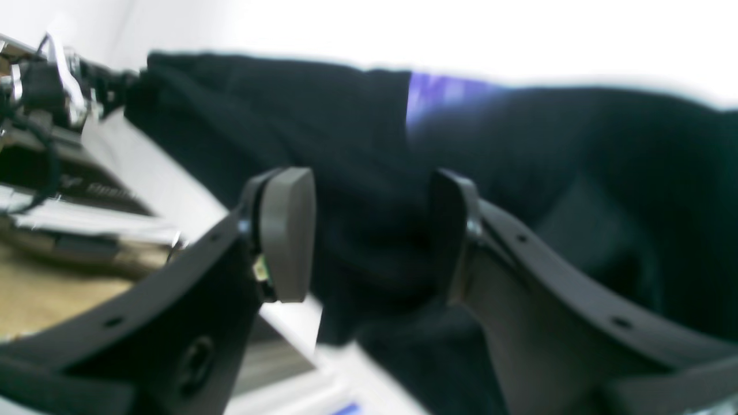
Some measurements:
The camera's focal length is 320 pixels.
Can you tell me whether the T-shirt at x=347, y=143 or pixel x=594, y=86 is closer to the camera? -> pixel x=594, y=86
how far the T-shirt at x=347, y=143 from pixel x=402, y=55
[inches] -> around 3.5 in
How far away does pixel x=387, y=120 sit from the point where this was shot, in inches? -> around 9.1 in
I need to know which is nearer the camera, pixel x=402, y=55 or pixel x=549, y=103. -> pixel x=549, y=103
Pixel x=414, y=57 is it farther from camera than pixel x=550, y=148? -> yes
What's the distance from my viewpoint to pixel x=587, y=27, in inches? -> around 7.6 in
